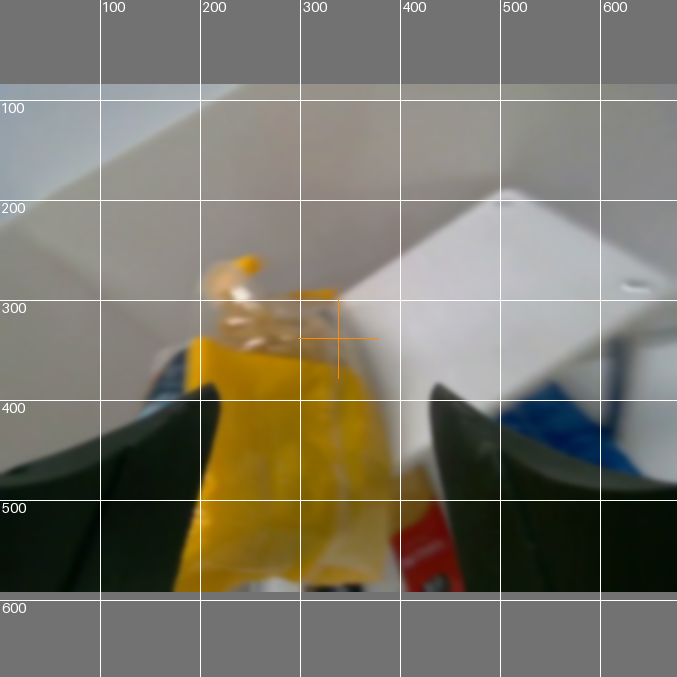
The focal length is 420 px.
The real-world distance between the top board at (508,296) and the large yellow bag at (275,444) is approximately 24.0cm.
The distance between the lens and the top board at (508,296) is 36.2cm.
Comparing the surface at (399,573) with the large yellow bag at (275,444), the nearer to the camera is the large yellow bag at (275,444).
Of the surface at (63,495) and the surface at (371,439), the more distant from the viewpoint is the surface at (371,439).
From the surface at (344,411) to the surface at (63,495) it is 22.5cm.
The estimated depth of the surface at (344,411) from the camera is 28.6cm.
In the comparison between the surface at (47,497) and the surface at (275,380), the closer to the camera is the surface at (47,497).
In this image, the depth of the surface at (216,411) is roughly 14.9cm.
